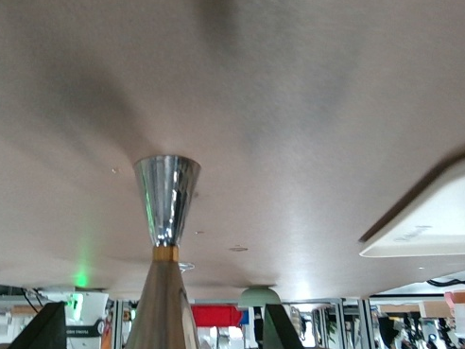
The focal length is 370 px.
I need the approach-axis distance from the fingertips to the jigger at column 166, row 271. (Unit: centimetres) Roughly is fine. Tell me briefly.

Around 3 centimeters forward.

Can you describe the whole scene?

A broad, pale greyish surface fills most of the view, with a silvery hourglass-shaped jigger in front of it and part of a white object at the right edge. Dark shapes poke in from the bottom, and behind them is a cluttered room with something bright red and metal framing. A green glow shows at the lower left.

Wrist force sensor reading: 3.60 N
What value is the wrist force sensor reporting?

The wrist force sensor reads 3.60 N.

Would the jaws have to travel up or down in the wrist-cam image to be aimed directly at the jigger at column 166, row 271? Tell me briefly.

Up from the camera's view.

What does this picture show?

A shiny, hourglass-shaped metal jigger with a gold-coloured band at its waist is seen against a broad pale surface, with a cluttered room along the bottom edge.

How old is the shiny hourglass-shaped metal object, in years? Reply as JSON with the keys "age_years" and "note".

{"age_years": null, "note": "The photo can't show how old the object is."}

